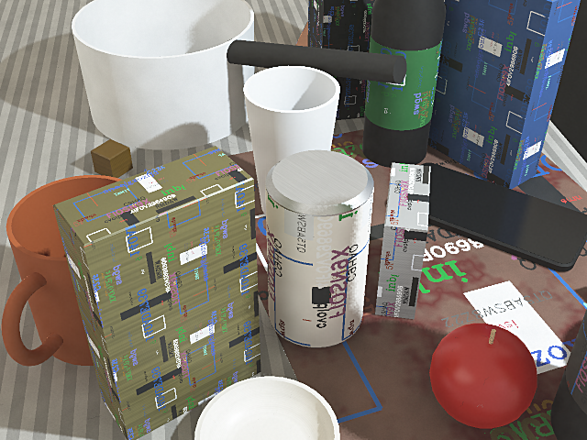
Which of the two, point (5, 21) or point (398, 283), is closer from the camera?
point (398, 283)

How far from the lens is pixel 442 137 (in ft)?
2.214

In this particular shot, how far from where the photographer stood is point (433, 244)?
0.583m

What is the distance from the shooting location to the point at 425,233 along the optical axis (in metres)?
0.469

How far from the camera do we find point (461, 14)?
1.969ft

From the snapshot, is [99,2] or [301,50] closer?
[301,50]

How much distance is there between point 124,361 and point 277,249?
0.377 feet

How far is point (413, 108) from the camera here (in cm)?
62.8

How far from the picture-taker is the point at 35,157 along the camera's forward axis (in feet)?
2.225

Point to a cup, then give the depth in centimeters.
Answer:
(284, 126), 53.2 centimeters

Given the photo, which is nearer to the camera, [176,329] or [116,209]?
[116,209]

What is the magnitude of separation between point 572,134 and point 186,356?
1122 mm

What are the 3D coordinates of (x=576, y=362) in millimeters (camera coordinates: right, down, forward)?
(158, 80, 411)

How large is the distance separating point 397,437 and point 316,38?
39.8cm

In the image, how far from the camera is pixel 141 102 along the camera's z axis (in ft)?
2.152

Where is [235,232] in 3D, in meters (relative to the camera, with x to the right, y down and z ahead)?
(-0.032, 0.007, 0.397)

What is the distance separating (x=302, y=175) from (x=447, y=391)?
0.153 metres

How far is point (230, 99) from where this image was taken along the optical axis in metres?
0.687

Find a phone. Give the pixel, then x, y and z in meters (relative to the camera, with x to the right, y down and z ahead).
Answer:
(505, 218), at (0.172, -0.001, 0.596)
